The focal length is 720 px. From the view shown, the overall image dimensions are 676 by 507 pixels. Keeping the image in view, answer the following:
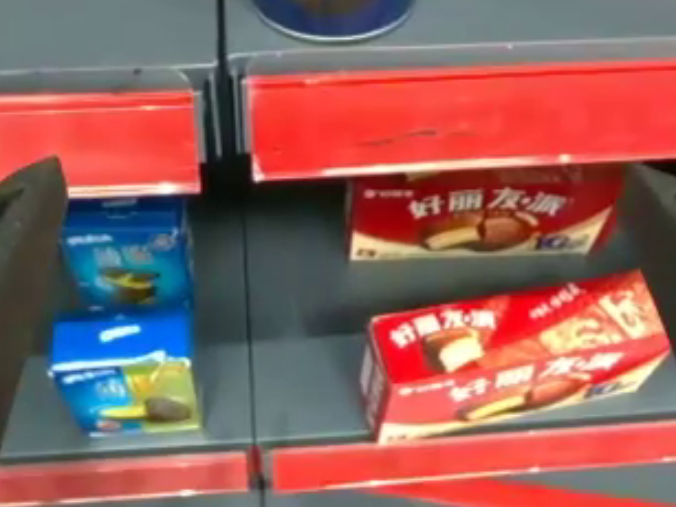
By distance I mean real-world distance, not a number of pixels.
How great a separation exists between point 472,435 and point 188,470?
0.779 feet

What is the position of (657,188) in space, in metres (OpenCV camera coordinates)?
(0.050, -0.010, 0.116)

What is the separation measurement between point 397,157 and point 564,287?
12.90 inches

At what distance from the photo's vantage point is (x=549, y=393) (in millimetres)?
595

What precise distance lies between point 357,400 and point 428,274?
0.142 meters

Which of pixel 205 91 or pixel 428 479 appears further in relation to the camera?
pixel 428 479

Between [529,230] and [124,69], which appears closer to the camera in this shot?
[124,69]

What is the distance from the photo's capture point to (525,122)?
28.6 cm

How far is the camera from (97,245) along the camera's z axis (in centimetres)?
54.5

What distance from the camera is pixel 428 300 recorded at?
0.676 metres

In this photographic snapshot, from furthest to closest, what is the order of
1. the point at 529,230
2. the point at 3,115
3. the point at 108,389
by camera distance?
the point at 529,230 → the point at 108,389 → the point at 3,115

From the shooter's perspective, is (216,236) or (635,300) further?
(216,236)

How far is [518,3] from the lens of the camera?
28.9 centimetres

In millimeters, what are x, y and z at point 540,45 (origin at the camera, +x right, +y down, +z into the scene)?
(78, -80, 278)

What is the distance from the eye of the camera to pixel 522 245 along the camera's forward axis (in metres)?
0.703

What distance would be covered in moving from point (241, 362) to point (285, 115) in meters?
0.402

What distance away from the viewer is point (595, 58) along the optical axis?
283 millimetres

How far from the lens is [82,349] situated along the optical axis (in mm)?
504

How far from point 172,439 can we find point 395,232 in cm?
26.4

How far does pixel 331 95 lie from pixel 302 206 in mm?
457

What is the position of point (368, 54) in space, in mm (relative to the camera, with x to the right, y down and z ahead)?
(12, -76, 270)

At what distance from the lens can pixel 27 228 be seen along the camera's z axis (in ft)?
0.336

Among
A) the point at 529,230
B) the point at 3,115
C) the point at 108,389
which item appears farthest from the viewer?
the point at 529,230
